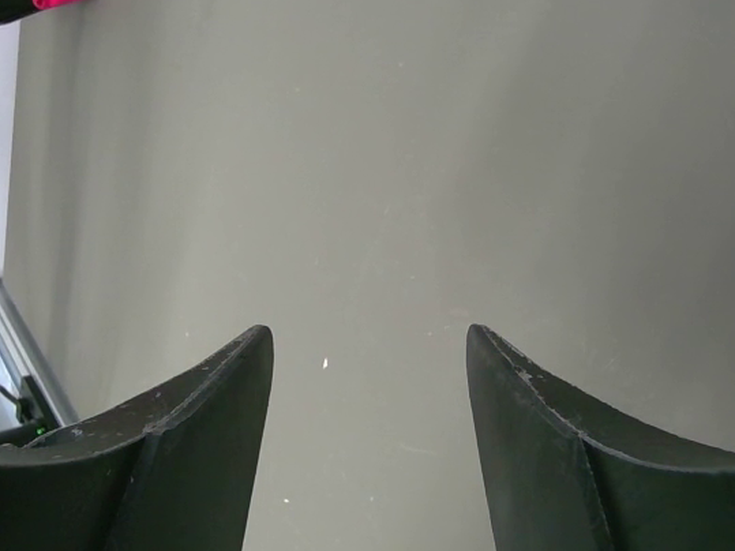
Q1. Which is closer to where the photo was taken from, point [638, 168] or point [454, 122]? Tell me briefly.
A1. I'd say point [638, 168].

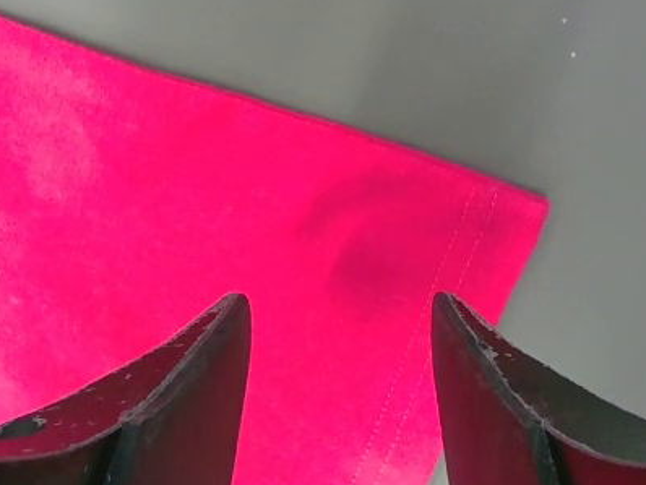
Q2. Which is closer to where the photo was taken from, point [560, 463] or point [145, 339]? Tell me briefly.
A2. I'd say point [560, 463].

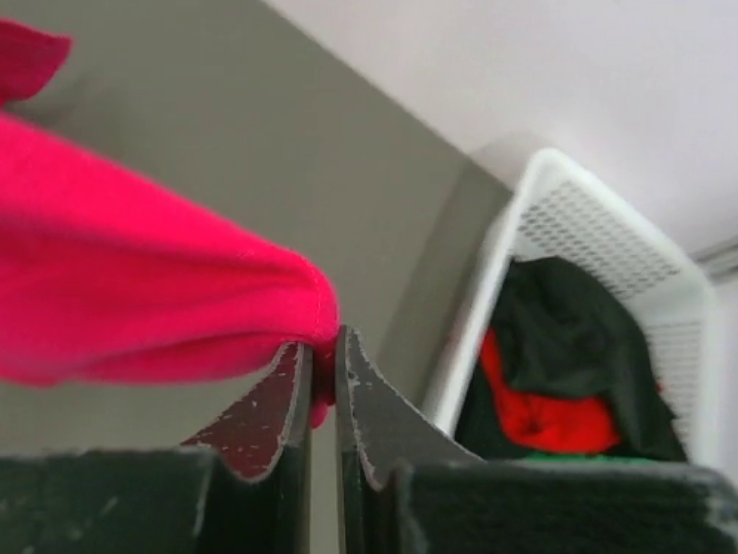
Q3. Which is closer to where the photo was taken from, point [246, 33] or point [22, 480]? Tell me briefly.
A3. I'd say point [22, 480].

